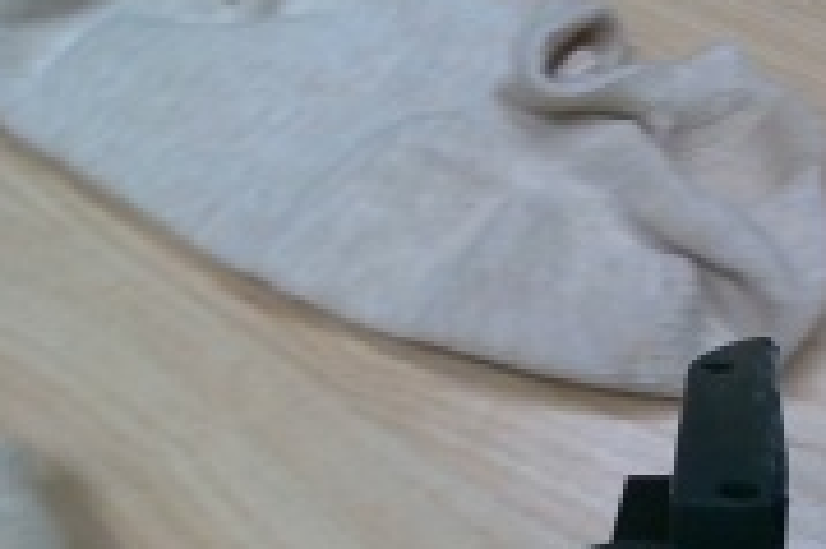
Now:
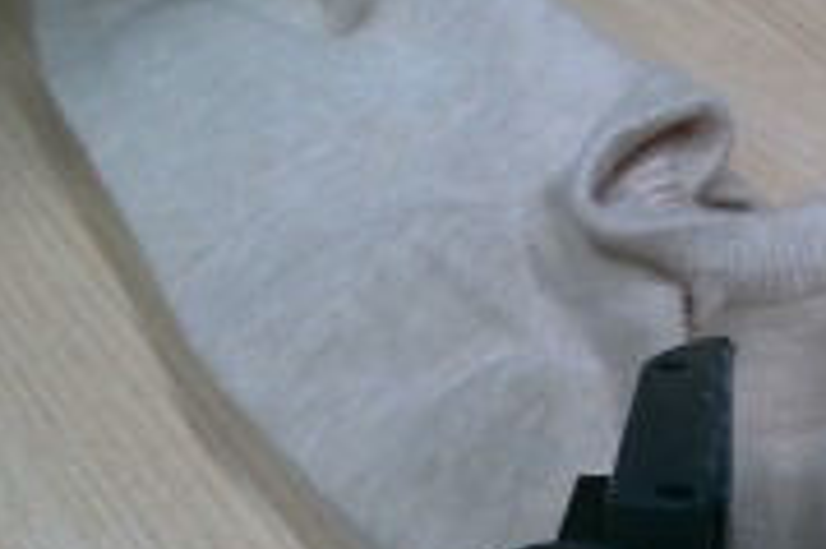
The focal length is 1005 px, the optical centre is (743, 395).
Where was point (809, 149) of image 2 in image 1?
[53, 340]
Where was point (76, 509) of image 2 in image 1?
out of view
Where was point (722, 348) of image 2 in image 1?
moved
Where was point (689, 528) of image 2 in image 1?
on the gripper
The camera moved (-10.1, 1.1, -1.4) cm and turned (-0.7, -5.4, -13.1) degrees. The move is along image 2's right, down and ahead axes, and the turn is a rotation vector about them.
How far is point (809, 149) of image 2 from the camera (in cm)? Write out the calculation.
In image 1: (53, 340)
Lens distortion: small
Without the rotation = (53, 340) rotated by (0.7, 5.4, 13.1) degrees = (212, 195)
Shift in x = 212 - 809 = -597 px
Pixels from centre = 212 - 743 = -531 px
Depth = (focal length * move right - pixels from centre * move ahead) / shift = (1005 * (-10.1) - (-531) * (-1.4)) / (-597) = (-10150.5 - 743.4) / (-597) = -10893.9 / (-597) = 18.2 cm
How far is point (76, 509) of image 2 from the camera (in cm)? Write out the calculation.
In image 1: out of view, so can't triangulate
Depth by eye: about 13.7 cm
